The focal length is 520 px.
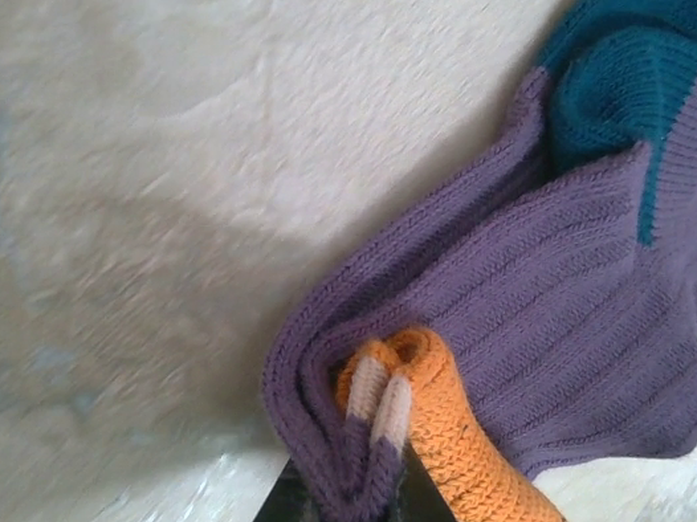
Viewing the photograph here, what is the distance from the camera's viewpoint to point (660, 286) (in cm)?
12.0

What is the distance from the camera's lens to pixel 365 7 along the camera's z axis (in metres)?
0.085

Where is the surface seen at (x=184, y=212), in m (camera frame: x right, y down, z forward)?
(-0.025, -0.007, 0.080)

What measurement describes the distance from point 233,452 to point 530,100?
0.292 feet

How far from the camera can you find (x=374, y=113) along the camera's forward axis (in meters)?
0.091

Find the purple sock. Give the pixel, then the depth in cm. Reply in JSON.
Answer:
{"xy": [561, 306], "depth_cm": 11.1}

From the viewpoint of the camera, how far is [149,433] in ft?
0.289

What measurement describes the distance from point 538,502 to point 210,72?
10.6 cm

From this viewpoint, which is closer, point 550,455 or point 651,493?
point 550,455

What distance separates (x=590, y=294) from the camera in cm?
11.2

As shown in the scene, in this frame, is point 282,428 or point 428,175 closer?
point 282,428

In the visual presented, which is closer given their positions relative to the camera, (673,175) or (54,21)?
(54,21)

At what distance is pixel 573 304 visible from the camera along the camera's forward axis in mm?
112

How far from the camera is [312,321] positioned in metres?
0.092

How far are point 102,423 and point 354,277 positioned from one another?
0.049m

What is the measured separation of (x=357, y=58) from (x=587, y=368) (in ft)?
0.281

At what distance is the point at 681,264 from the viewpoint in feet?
0.415

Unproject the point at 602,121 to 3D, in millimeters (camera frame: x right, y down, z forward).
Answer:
(49, -27, 101)
